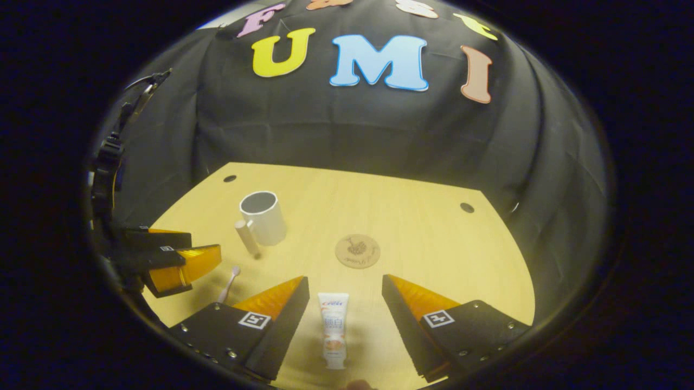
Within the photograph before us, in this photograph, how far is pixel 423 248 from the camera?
0.347m

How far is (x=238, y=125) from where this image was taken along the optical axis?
2.208ft

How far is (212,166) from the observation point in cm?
84.9

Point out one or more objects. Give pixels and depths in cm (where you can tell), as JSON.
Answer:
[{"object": "white toothpaste tube", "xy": [333, 329]}, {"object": "round brown coaster", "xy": [358, 251], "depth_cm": 34.1}]

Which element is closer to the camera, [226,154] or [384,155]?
[384,155]

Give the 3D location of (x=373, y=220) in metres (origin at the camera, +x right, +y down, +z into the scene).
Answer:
(0.062, 0.059, 0.427)

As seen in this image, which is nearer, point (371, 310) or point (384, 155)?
point (371, 310)

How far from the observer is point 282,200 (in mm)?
483

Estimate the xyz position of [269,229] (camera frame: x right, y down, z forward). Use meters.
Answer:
(-0.149, 0.065, 0.303)

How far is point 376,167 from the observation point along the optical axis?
26.64 inches

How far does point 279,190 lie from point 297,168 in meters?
0.192

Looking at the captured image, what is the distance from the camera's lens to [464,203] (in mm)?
494

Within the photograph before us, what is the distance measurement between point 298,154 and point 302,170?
124 millimetres

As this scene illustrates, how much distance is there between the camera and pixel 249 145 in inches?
28.94

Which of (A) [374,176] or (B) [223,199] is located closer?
(B) [223,199]

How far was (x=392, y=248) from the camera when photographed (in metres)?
0.351

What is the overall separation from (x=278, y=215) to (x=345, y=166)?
0.461 metres

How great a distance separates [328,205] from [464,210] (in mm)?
424
